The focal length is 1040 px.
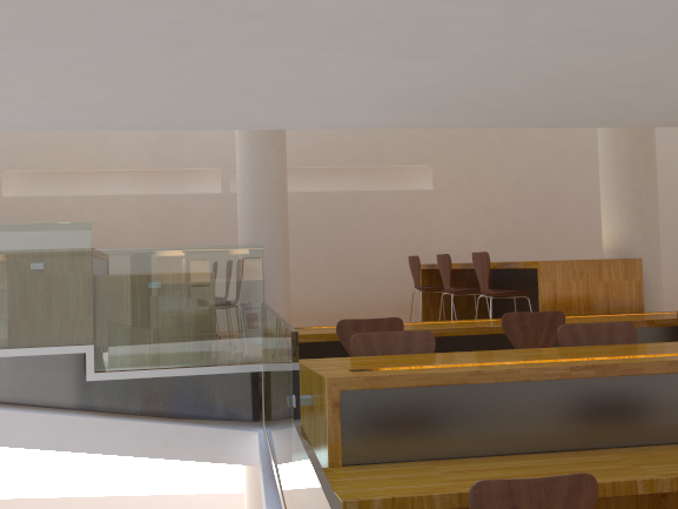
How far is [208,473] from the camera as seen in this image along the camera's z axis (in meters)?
10.5

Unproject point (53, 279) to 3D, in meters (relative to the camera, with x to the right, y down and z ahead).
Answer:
(-1.77, 0.15, 6.48)

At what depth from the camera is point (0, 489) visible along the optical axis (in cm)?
1013

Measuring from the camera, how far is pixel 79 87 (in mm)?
1329

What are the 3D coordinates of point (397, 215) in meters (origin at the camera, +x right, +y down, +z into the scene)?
(0.61, -0.40, 10.77)

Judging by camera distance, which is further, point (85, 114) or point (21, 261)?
point (21, 261)

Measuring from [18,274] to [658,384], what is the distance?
4052mm

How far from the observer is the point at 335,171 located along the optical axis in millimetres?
10879

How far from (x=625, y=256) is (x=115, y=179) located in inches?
204

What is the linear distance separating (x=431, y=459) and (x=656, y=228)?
466cm

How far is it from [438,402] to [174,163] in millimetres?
7017

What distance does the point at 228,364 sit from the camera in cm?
680

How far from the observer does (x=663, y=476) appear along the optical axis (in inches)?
133

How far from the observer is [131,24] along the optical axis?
99 cm

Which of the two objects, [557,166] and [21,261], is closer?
[21,261]

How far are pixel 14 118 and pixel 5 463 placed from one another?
9.26m

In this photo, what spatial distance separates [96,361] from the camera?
654cm

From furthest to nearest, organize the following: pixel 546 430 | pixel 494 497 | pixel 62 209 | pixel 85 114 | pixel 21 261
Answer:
pixel 62 209, pixel 21 261, pixel 546 430, pixel 494 497, pixel 85 114

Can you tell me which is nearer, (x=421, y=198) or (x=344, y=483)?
(x=344, y=483)

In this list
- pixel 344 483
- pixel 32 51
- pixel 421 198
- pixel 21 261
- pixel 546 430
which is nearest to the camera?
pixel 32 51

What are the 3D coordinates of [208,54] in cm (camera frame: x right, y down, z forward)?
(-14, -22, 115)

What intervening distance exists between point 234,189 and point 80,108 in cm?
922

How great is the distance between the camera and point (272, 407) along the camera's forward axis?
5.50m
